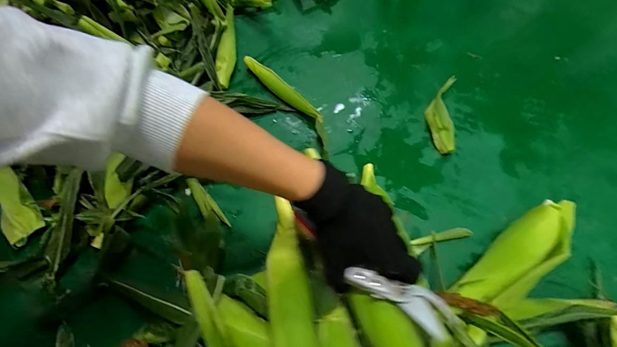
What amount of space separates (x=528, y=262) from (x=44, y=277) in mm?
700

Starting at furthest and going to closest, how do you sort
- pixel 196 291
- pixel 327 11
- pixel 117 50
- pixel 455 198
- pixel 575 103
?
pixel 327 11, pixel 575 103, pixel 455 198, pixel 196 291, pixel 117 50

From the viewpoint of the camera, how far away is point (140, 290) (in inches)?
16.61

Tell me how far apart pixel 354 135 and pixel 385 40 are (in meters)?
0.27

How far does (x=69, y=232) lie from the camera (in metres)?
0.46

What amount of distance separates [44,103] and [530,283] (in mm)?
538

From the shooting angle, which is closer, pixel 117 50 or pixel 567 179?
pixel 117 50

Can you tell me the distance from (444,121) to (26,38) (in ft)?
1.81

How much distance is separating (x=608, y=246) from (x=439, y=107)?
339mm

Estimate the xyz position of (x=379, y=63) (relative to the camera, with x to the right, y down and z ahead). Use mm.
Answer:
(156, -241, 647)

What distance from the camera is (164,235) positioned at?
487 mm

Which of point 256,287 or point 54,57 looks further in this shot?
point 256,287

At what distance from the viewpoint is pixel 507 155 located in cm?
54.2

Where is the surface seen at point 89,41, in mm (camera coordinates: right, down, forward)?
(-153, -92, 208)

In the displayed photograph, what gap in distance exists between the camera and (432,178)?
0.53 meters

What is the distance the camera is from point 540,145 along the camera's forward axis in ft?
1.80

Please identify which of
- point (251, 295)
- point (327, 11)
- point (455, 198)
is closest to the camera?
point (251, 295)

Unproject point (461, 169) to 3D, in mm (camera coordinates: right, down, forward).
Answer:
(275, -8, 533)

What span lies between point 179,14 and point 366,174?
547 millimetres

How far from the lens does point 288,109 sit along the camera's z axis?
592mm

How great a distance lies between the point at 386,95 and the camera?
0.60 m

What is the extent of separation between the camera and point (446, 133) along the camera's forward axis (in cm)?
53.4

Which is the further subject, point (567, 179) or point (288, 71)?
point (288, 71)
